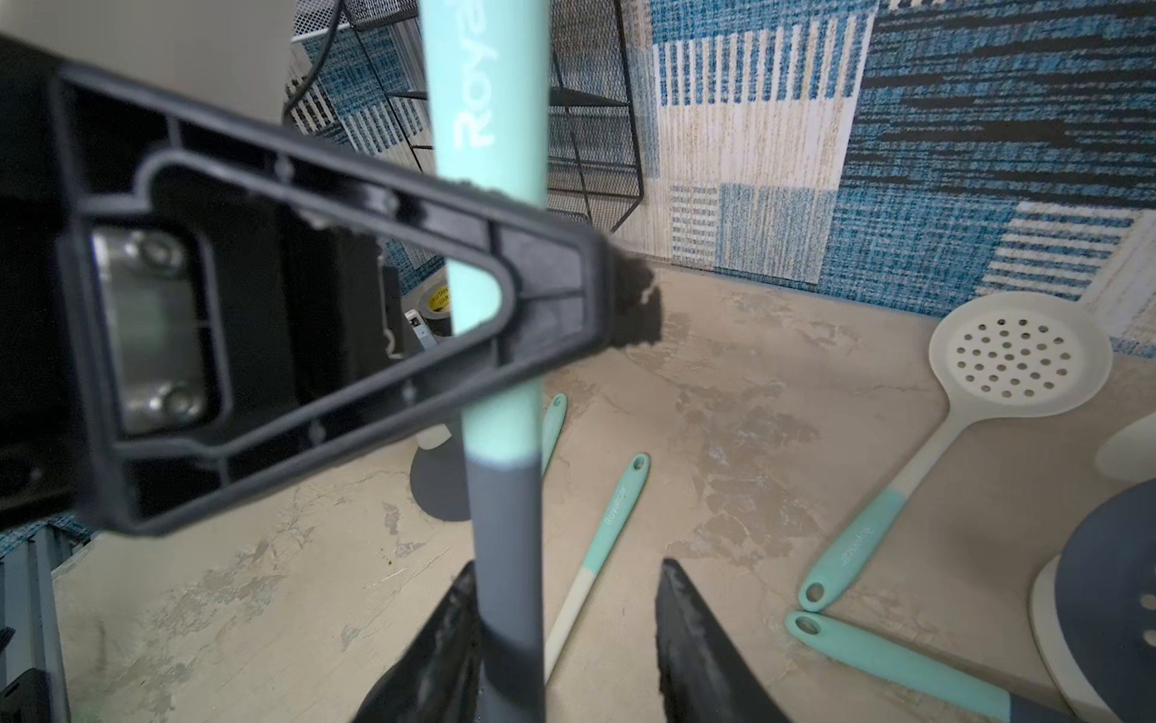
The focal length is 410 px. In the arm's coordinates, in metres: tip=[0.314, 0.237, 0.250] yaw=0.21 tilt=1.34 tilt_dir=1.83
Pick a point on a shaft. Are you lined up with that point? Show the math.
Shaft: pixel (503, 532)
Spot straight below the gripper: (574, 589)
Offset right in the image ≈ -0.006 m
Offset up in the image ≈ -0.002 m
Image right, in the arm's axes = (cos(yaw), sin(yaw)) = (cos(0.21), sin(0.21)) = (0.978, 0.208)
Image up, in the arm's axes = (-sin(yaw), cos(yaw)) = (-0.208, 0.978)
Move = offset right * image right + offset up * image up = -0.006 * (0.978, 0.208) + (-0.002) * (-0.208, 0.978) = (-0.005, -0.003) m
Goal = tip + move = (0.314, 0.237) + (-0.005, -0.003) = (0.309, 0.234) m
Length of the move = sqrt((-0.005)^2 + (-0.003)^2) = 0.006 m
Lined up (within 0.02 m)? 0.006 < 0.02, so yes
